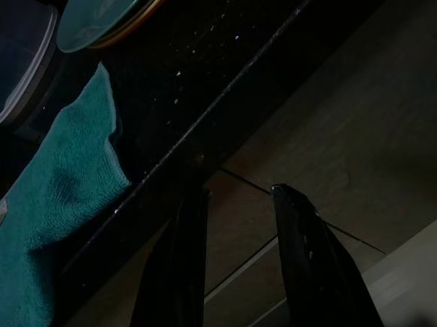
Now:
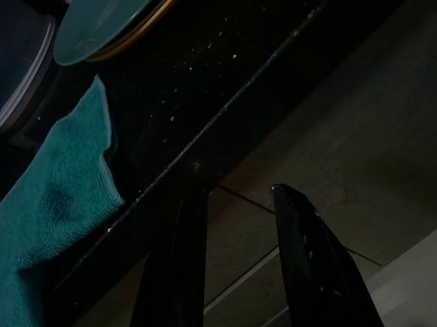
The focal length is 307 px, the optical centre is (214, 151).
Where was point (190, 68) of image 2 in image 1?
[193, 51]
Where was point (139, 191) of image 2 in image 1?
[145, 172]
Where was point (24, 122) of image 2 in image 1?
[29, 113]
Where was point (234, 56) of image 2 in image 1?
[237, 37]
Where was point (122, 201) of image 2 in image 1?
[128, 183]
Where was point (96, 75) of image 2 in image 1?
[100, 62]
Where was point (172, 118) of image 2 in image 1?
[176, 101]
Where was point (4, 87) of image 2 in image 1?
[8, 78]
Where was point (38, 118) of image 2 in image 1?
[44, 107]
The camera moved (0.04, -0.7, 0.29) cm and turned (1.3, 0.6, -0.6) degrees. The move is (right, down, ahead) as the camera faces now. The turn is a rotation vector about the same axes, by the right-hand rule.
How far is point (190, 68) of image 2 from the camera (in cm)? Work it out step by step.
In image 1: (193, 51)
Lens distortion: small
Corrected for the turn = (193, 51) rotated by (-1.3, -0.6, 0.6) degrees = (191, 58)
Shift in y = 58 - 68 = -10 px
Pixels from centre = 58 - 151 = -93 px
Depth = (focal length * move down - pixels from centre * move ahead) / shift = (307 * (-0.7) - (-93) * 0.29) / (-10) = (-214.9 - (-26.97)) / (-10) = -187.93 / (-10) = 18.8 cm
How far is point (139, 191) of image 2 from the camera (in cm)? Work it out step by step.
In image 1: (145, 172)
Lens distortion: small
Corrected for the turn = (145, 172) rotated by (-1.3, -0.6, 0.6) degrees = (141, 178)
Shift in y = 178 - 191 = -13 px
Pixels from centre = 178 - 151 = 27 px
Depth = (focal length * move down - pixels from centre * move ahead) / shift = (307 * (-0.7) - 27 * 0.29) / (-13) = (-214.9 - 7.83) / (-13) = -222.73 / (-13) = 17.1 cm
